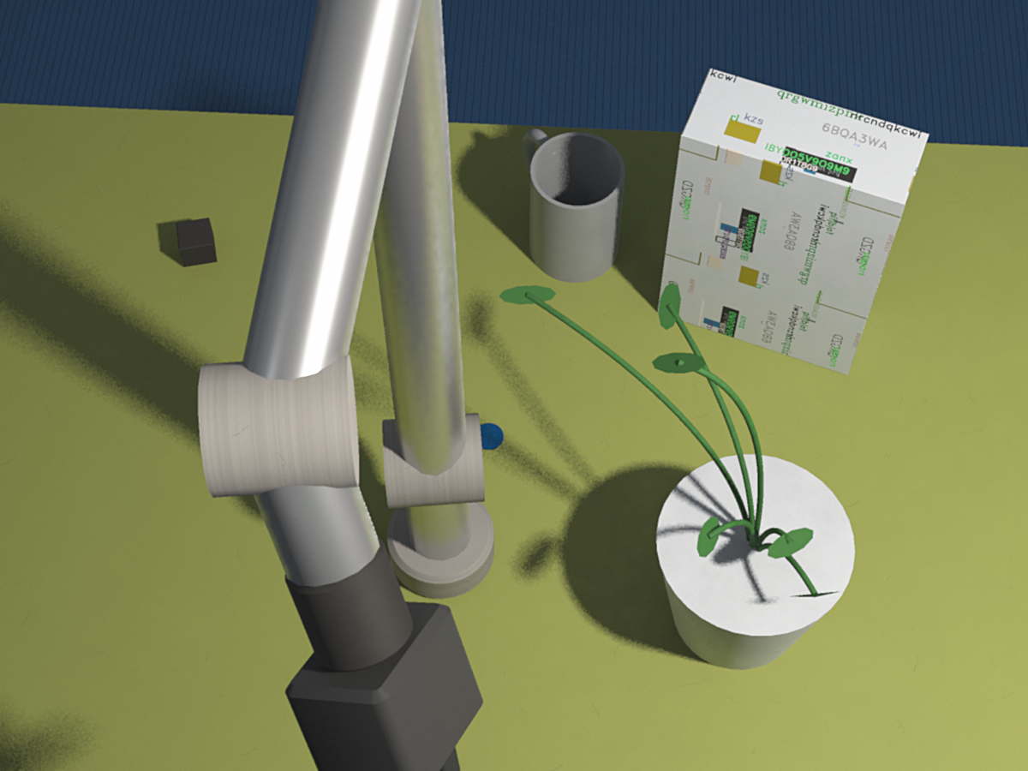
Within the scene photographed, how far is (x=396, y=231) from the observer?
3.000 feet

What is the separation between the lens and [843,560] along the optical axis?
3.761 ft

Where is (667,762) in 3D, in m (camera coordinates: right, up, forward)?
(0.104, -0.256, 1.200)

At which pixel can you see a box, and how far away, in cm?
(785, 218), 120.8 cm

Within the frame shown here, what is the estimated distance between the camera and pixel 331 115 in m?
0.745

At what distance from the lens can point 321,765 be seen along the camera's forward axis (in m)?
0.820

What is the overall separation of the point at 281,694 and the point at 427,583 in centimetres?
12.6

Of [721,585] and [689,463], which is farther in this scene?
[689,463]

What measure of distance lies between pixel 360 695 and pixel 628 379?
59.8cm

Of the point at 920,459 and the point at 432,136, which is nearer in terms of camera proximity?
the point at 432,136

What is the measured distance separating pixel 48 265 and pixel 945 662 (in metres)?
0.746

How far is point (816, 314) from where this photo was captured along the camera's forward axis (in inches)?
50.89

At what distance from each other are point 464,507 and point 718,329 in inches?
11.33

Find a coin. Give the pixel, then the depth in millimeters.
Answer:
[491,436], 1319 millimeters

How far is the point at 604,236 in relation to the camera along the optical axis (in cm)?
134.2

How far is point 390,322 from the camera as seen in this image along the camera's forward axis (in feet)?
3.256

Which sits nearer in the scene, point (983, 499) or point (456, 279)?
point (456, 279)

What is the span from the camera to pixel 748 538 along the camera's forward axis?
1.150 m

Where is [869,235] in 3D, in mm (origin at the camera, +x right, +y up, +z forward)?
(239, 101, 1189)
